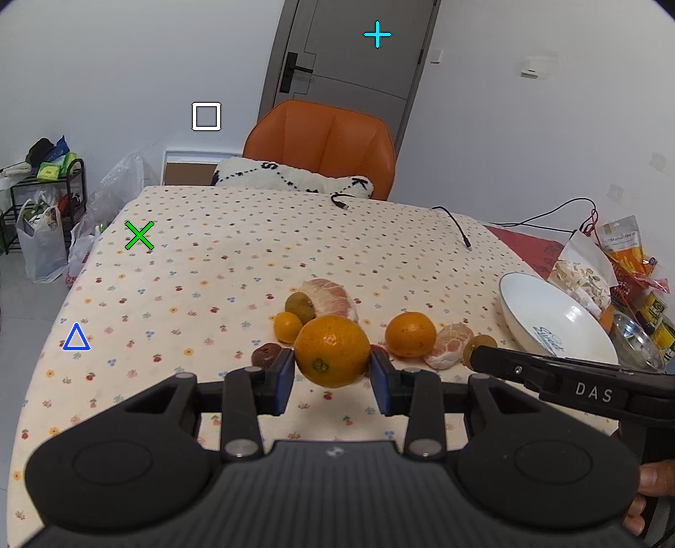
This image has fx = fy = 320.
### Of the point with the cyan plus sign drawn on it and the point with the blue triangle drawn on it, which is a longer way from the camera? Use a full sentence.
Of the point with the cyan plus sign drawn on it and the point with the blue triangle drawn on it, the one with the larger depth is the point with the cyan plus sign drawn on it.

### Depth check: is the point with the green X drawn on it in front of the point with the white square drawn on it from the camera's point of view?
Yes

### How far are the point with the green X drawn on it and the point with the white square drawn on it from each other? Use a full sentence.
The straight-line distance between the point with the green X drawn on it and the point with the white square drawn on it is 142.0 centimetres.

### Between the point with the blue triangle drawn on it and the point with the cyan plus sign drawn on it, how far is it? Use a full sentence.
In the real scene, the point with the cyan plus sign drawn on it and the point with the blue triangle drawn on it are separated by 192.0 centimetres, point to point.

